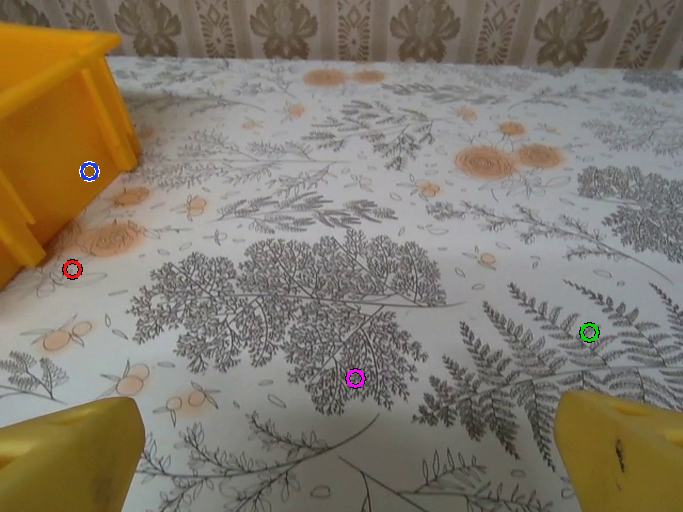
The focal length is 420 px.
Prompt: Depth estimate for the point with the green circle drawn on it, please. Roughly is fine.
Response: 19 cm

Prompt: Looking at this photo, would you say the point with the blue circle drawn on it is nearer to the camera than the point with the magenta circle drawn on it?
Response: no

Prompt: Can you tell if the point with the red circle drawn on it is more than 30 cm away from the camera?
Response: no

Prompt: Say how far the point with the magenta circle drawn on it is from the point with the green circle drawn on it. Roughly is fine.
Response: 11 cm

